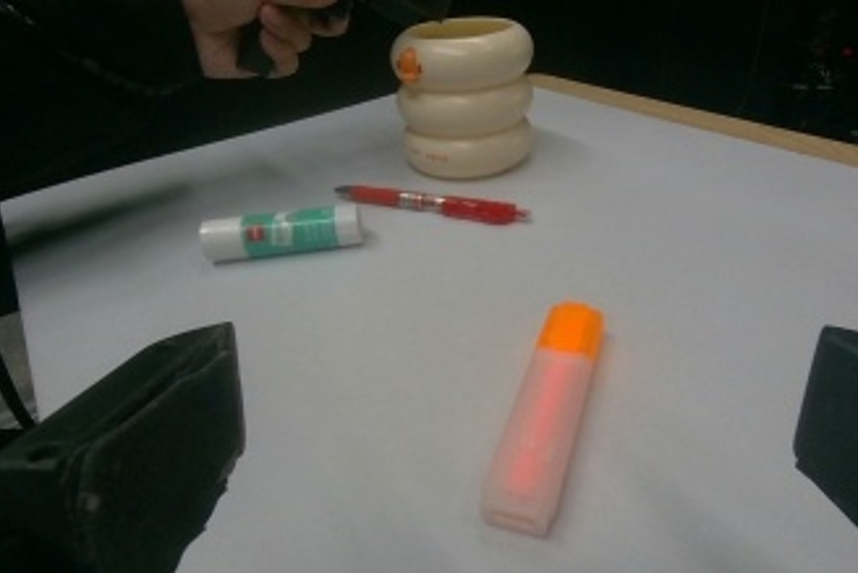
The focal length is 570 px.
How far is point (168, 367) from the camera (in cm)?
7.1
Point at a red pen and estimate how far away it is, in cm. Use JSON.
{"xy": [493, 213], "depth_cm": 36.7}
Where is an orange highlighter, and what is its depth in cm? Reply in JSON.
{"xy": [524, 485], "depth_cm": 19.0}
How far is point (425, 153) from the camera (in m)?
0.42
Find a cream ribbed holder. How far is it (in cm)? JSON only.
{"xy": [461, 58], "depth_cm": 37.4}
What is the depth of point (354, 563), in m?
0.19
